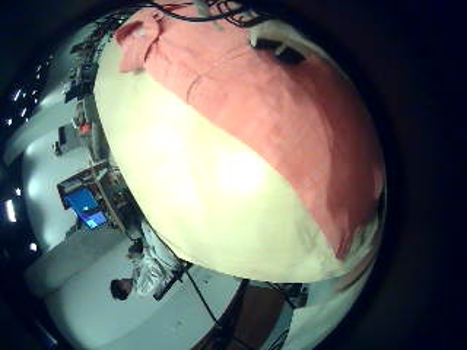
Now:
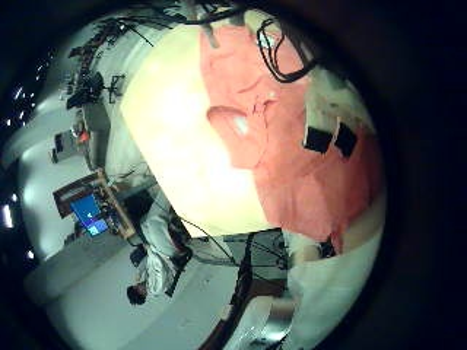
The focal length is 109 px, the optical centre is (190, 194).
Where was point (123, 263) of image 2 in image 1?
[121, 256]
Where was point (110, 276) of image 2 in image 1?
[107, 269]
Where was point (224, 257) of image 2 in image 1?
hidden
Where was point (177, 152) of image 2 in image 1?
[128, 131]
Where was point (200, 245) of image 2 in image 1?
hidden
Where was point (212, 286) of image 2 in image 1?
[212, 286]
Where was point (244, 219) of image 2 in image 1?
[243, 264]
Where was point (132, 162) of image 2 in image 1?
hidden
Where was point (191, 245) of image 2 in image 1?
hidden
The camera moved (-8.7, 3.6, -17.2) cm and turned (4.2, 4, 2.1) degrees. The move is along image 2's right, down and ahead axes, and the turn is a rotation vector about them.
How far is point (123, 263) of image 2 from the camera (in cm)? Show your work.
In image 1: (121, 256)
Lens distortion: too large to triangulate
Estimated depth ~ 165.5 cm
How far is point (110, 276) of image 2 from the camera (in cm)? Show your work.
In image 1: (107, 269)
Lens distortion: too large to triangulate
Estimated depth ~ 137.5 cm
